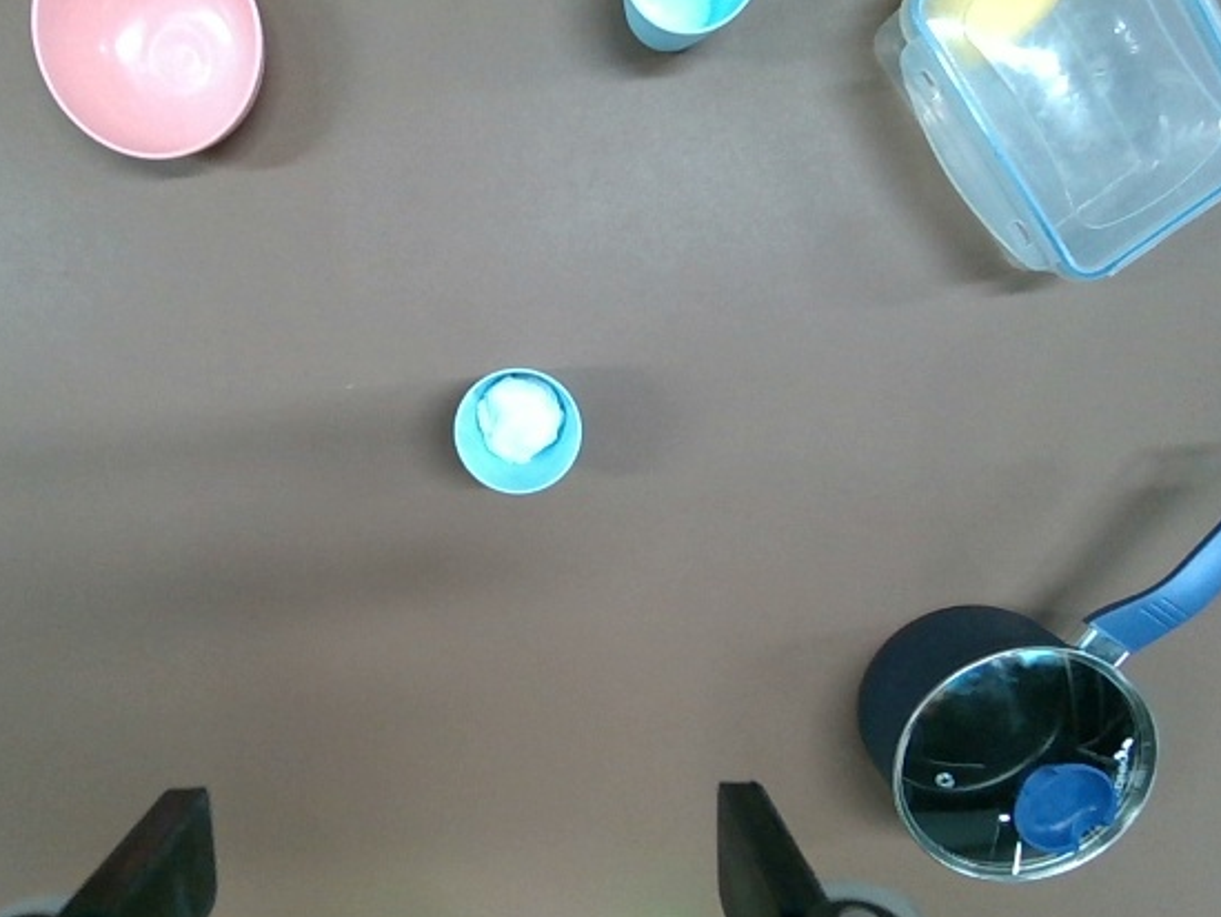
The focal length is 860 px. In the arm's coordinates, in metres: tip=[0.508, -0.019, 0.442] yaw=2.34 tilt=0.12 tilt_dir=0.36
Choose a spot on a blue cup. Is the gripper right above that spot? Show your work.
Blue cup: pixel (511, 478)
Going straight down, the gripper lands at: (531, 434)
Error right in the picture ≈ -0.013 m
Error up in the picture ≈ -0.026 m
Picture right, in the arm's axes = (cos(yaw), sin(yaw)) = (cos(2.34), sin(2.34)) = (-0.696, 0.718)
Picture up, in the arm's axes = (-sin(yaw), cos(yaw)) = (-0.718, -0.696)
Move = error right * picture right + error up * picture up = -0.013 * (-0.696, 0.718) + (-0.026) * (-0.718, -0.696) = (0.028, 0.009) m
Target = tip + move = (0.508, -0.019) + (0.028, 0.009) = (0.536, -0.010) m
Length of the move = sqrt(0.028^2 + 0.009^2) = 0.029 m
Lined up (within 0.02 m)? 0.029 >= 0.02, so no
